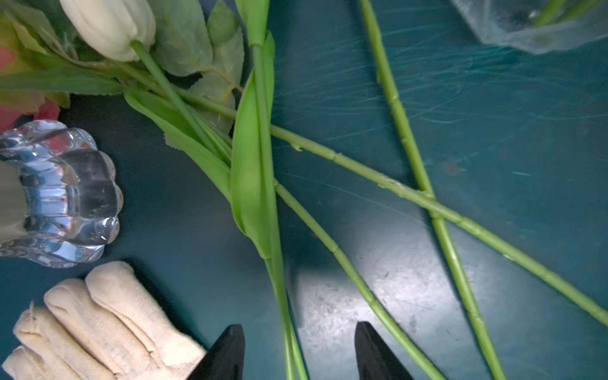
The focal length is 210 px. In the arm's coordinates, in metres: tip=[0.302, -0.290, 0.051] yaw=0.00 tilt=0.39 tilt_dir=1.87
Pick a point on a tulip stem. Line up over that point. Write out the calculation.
Tulip stem: at (279, 296)
Spot straight below the gripper: (308, 282)
Offset right in the picture: about -0.017 m
Offset up in the picture: about -0.006 m
Picture right, in the arm's axes = (cos(yaw), sin(yaw)) = (cos(0.00), sin(0.00)) = (1.000, 0.000)
Picture up, in the arm's axes = (-sin(yaw), cos(yaw)) = (0.000, 1.000)
Move = offset right * picture right + offset up * picture up = -0.017 * (1.000, 0.000) + (-0.006) * (0.000, 1.000) = (-0.017, -0.006) m
Goal = tip + move = (0.302, -0.290) + (-0.017, -0.006) = (0.285, -0.296) m
Distance to move = sqrt((-0.017)^2 + (-0.006)^2) = 0.018 m
Lined up before moving (within 0.02 m)? 0.018 < 0.02, so yes
